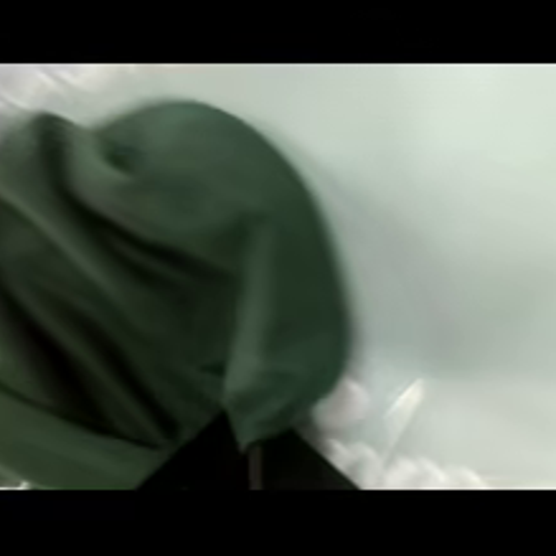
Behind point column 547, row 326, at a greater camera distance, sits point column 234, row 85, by 0.9 in.
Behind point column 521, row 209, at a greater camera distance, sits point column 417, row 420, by 1.6 in.
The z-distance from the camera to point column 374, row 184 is 5.7 in.
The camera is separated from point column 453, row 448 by 6.5 in.
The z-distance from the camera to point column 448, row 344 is 6.0 in.
